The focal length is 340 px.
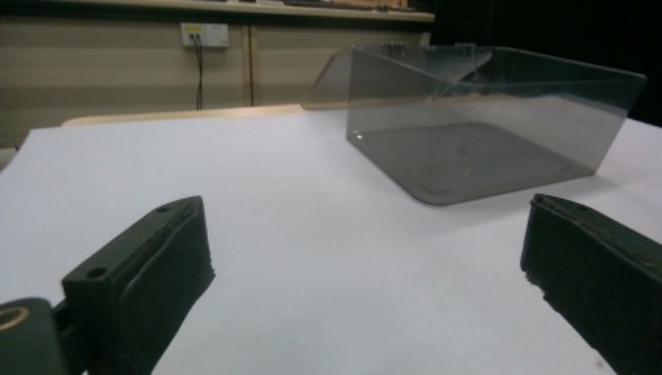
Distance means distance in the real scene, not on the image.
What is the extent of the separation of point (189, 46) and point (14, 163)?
45.61 inches

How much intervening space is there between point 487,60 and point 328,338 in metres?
0.40

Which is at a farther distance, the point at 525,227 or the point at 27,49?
the point at 27,49

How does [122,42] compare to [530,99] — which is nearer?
[530,99]

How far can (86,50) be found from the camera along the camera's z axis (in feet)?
3.79

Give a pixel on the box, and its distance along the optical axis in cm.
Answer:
[476,117], 23.8 cm

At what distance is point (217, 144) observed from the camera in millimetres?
342

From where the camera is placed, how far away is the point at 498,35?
54.50 inches

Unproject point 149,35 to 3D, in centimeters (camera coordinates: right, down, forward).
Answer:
(-65.7, -54.9, 121.1)

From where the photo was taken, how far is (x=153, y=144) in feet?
1.09

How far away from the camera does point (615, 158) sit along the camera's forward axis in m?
0.39

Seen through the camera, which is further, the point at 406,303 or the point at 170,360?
the point at 406,303

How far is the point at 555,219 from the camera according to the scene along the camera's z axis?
83 millimetres

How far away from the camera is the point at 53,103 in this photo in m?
1.19

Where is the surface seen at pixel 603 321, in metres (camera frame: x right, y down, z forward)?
(0.058, 0.028, 0.071)

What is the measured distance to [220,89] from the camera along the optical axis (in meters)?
1.43

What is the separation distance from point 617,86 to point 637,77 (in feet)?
0.09

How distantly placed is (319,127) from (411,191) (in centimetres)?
16.3
